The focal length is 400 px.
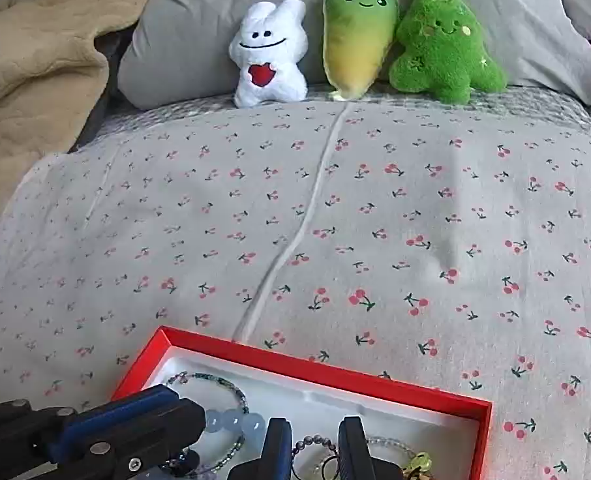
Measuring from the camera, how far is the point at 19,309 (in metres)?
0.354

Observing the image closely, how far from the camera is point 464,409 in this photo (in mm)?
148

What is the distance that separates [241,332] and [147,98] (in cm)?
67.4

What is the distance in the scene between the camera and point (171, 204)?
41.1cm

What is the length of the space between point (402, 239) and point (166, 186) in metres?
0.264

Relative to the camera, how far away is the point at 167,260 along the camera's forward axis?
340 mm

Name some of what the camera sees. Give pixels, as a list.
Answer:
- small beaded ring (312,443)

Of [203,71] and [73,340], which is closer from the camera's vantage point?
[73,340]

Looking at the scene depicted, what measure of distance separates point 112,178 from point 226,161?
6.73 inches

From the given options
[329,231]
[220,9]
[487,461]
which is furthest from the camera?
[220,9]

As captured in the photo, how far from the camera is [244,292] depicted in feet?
0.958

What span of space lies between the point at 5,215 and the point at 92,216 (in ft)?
0.931

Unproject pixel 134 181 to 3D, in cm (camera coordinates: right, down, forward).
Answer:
(-19.3, -7.7, 45.8)

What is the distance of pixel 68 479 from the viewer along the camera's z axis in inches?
3.34

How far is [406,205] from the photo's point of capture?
0.326 m

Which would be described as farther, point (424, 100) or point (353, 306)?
point (424, 100)

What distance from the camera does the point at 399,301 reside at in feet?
0.811

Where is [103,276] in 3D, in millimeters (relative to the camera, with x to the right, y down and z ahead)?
(-181, 27, 348)
